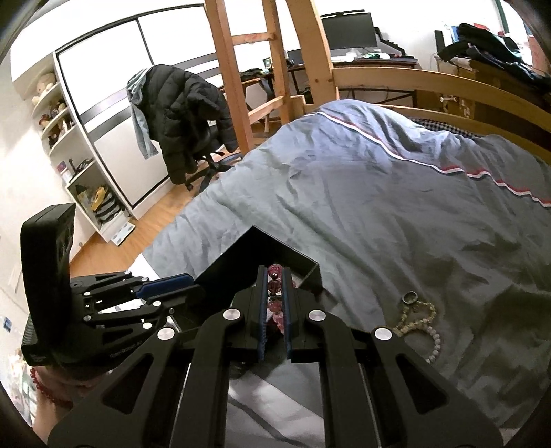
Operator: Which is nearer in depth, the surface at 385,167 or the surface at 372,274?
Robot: The surface at 372,274
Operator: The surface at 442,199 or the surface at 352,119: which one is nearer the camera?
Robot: The surface at 442,199
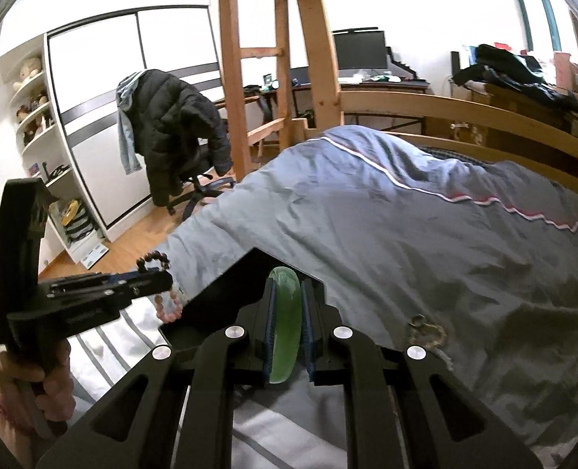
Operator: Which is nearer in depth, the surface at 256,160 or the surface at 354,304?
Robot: The surface at 354,304
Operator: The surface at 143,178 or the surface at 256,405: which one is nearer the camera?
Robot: The surface at 256,405
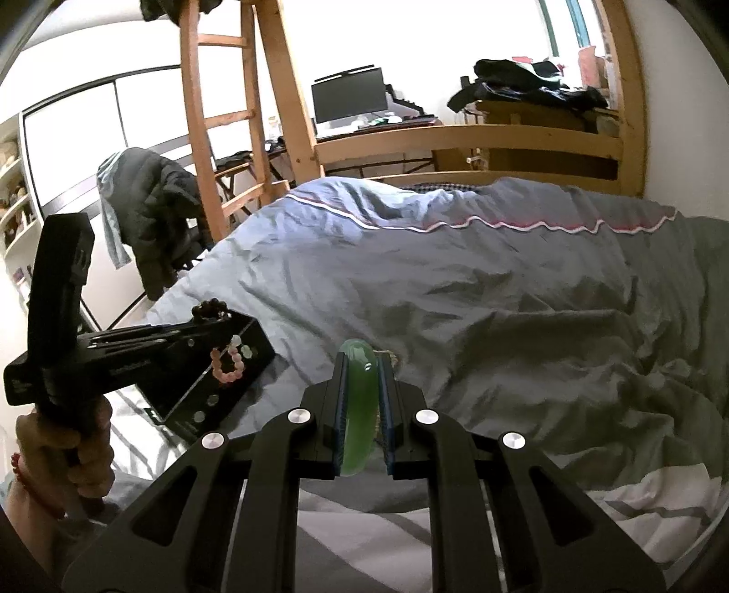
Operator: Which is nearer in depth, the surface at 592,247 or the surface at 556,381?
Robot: The surface at 556,381
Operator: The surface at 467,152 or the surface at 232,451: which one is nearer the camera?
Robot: The surface at 232,451
